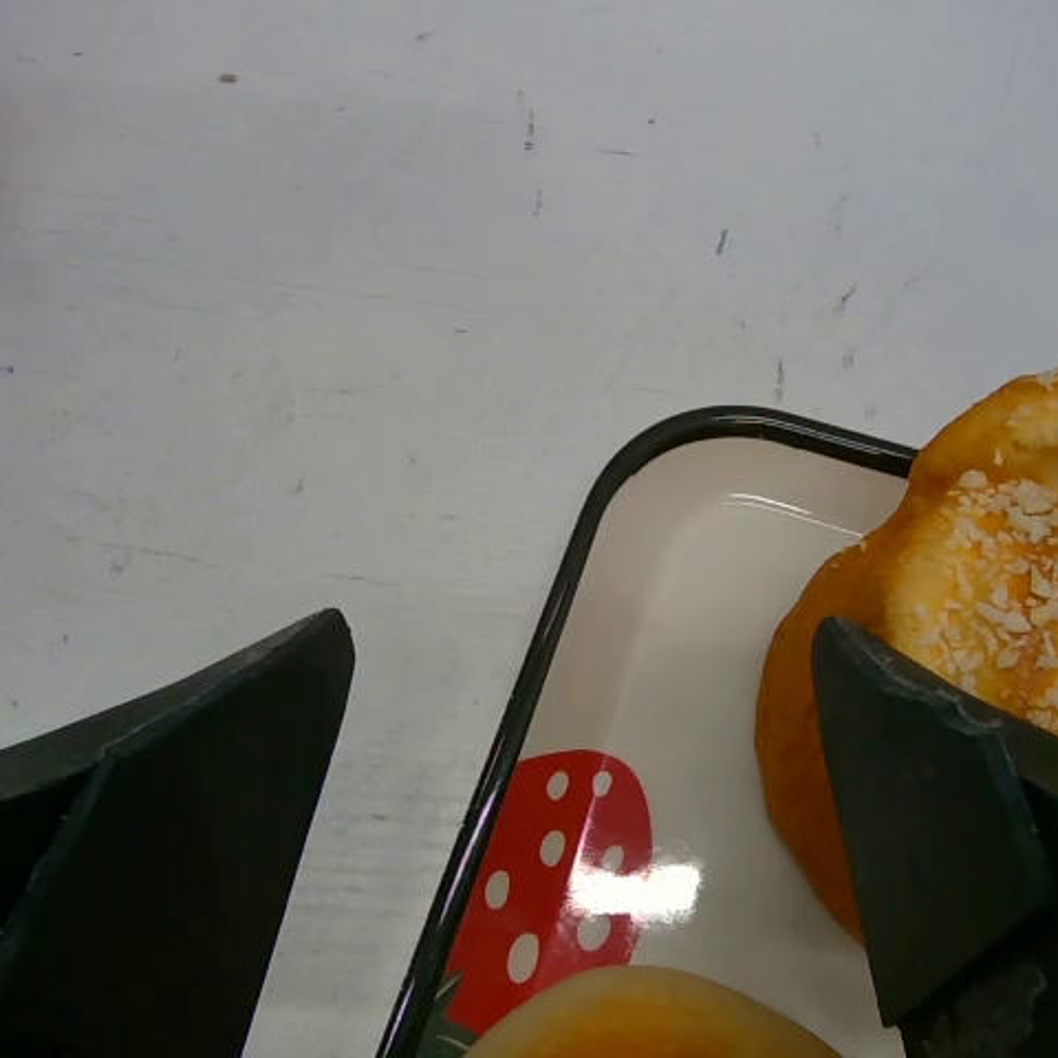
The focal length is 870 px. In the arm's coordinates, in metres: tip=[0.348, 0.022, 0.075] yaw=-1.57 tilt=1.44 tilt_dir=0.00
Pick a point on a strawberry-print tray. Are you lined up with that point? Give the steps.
Strawberry-print tray: at (549, 664)
Going straight down, the gripper lands at: (568, 741)
Gap right in the picture: about -0.005 m
Gap up in the picture: about 0.016 m
Picture right, in the arm's axes = (cos(yaw), sin(yaw)) = (cos(-1.57), sin(-1.57)) = (0.001, -1.000)
Picture up, in the arm's axes = (-sin(yaw), cos(yaw)) = (1.000, 0.001)
Move = gap right * picture right + gap up * picture up = -0.005 * (0.001, -1.000) + 0.016 * (1.000, 0.001) = (0.016, 0.005) m
New position = tip + move = (0.348, 0.022) + (0.016, 0.005) = (0.364, 0.027) m
Length of the move = sqrt(0.016^2 + 0.005^2) = 0.017 m
Lined up (within 0.02 m)? 0.017 < 0.02, so yes
